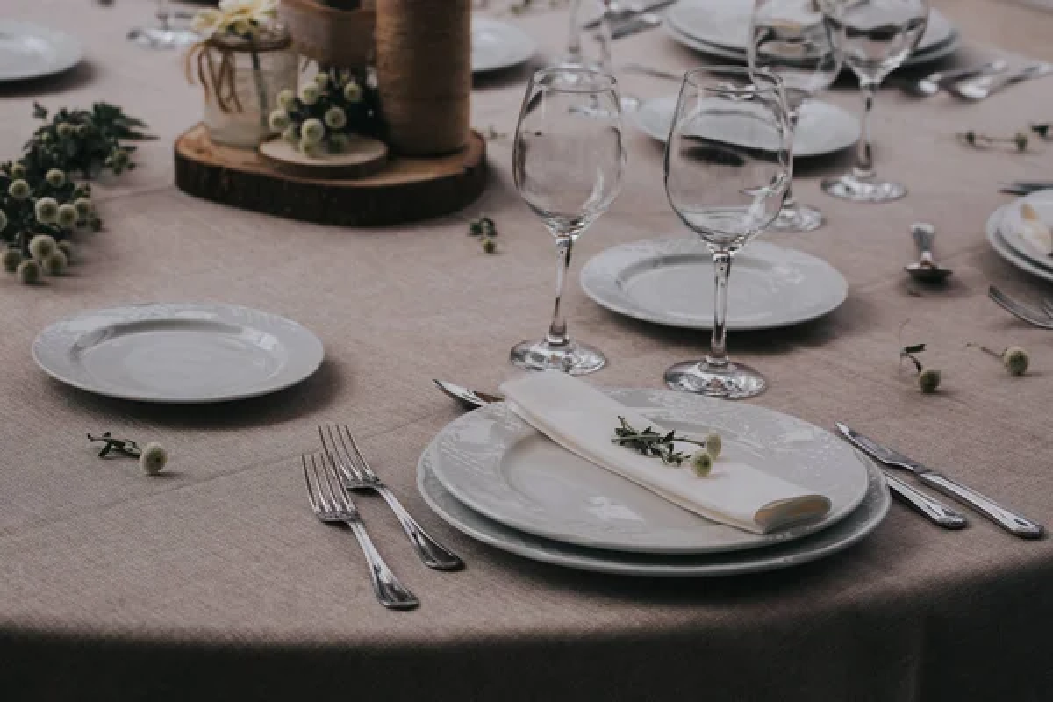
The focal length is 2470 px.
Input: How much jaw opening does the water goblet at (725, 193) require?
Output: I'd put it at 8 centimetres.
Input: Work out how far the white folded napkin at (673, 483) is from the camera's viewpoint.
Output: The depth is 143 centimetres.
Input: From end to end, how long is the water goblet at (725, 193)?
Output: Looks like 21 centimetres.
